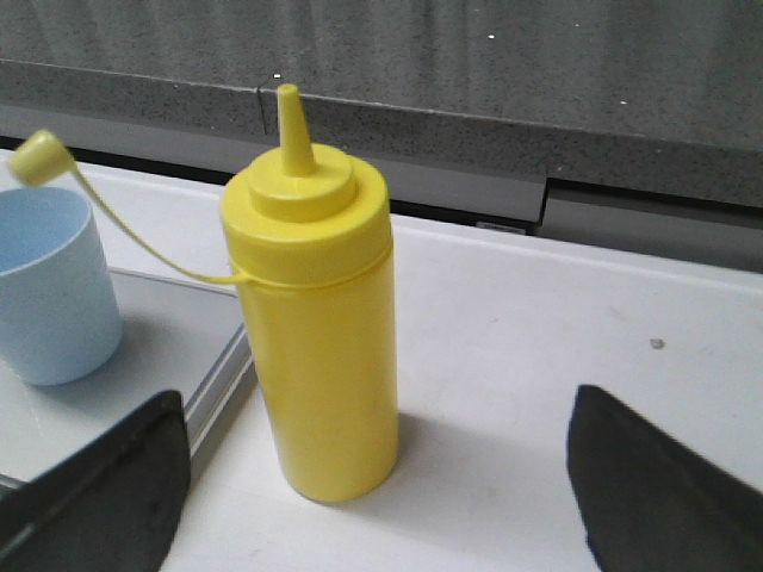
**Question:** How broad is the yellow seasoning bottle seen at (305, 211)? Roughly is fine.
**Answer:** 6 cm

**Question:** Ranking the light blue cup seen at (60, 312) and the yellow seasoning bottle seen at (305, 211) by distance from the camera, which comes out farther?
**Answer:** The light blue cup

